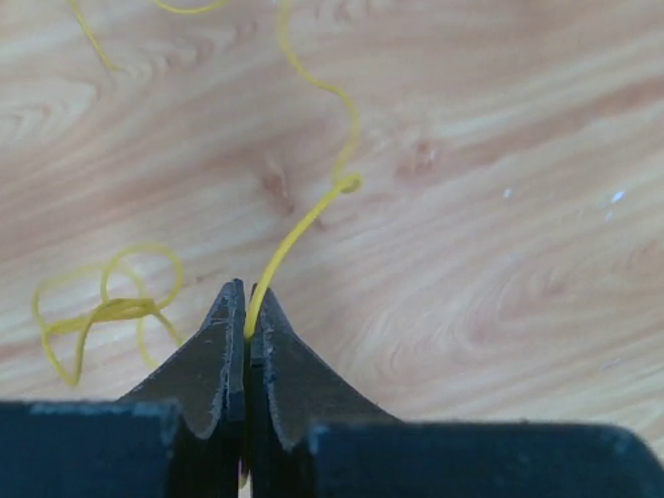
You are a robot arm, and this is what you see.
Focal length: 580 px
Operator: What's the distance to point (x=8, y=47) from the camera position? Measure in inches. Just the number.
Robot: 12.2
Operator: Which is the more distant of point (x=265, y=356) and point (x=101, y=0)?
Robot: point (x=101, y=0)
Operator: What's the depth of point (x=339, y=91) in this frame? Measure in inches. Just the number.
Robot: 13.7
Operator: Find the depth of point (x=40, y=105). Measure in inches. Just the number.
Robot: 12.3
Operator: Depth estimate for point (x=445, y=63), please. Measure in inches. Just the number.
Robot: 14.2
